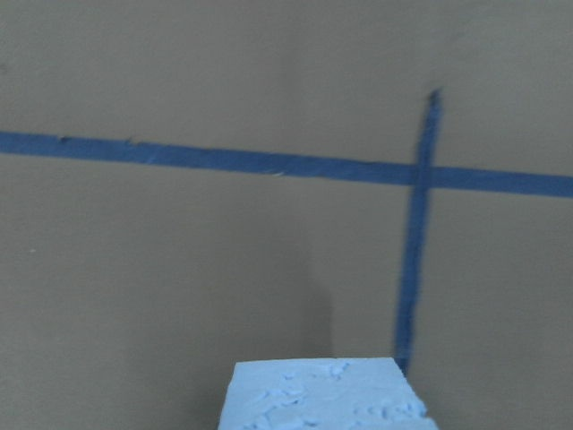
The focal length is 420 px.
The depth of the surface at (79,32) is 0.19 m.
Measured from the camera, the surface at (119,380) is 0.20 m away.
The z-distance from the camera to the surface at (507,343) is 0.20 m.
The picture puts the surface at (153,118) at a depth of 0.19 m.
